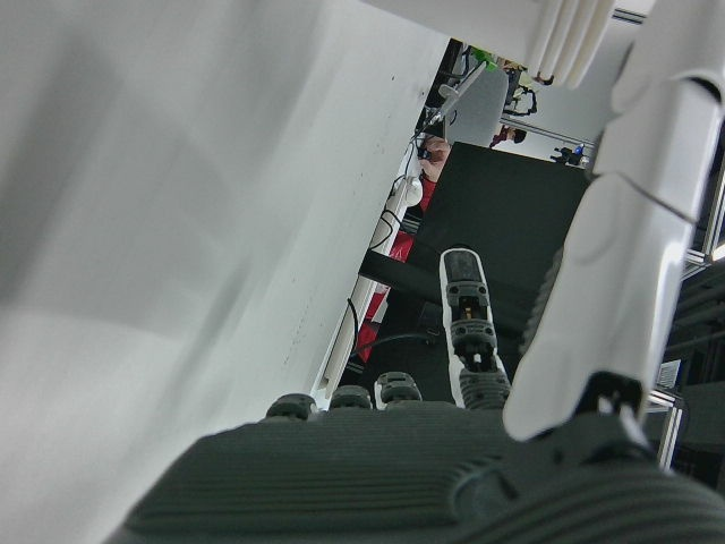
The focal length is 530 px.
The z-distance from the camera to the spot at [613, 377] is 8.1 cm.
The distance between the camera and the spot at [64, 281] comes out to 13.0 cm.
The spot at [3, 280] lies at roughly 11.1 cm from the camera.
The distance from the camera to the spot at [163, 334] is 18.9 cm.
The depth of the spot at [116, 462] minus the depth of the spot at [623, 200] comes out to 10.4 cm.
